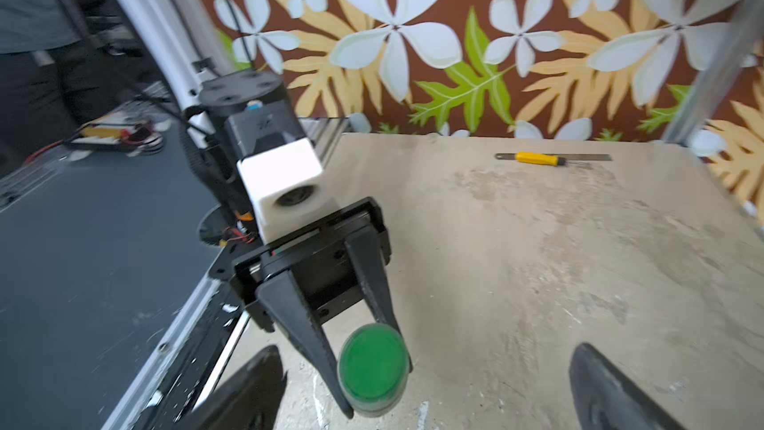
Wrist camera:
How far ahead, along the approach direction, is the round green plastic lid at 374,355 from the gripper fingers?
3.1 centimeters
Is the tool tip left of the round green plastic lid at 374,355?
No
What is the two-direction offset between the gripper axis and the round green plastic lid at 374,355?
2.5 centimeters to the left and 4.0 centimeters down
